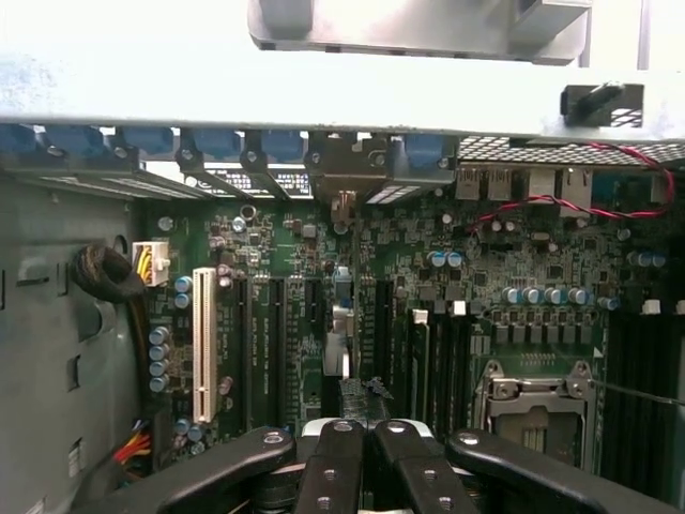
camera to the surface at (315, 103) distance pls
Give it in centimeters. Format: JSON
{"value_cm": 9.3}
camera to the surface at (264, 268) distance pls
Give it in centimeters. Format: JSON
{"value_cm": 24.4}
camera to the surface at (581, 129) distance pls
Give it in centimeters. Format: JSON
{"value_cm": 9.7}
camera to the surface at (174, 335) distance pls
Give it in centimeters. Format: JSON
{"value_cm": 24.3}
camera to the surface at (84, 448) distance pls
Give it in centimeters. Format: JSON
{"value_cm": 19.2}
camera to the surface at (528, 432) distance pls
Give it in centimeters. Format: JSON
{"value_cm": 25.4}
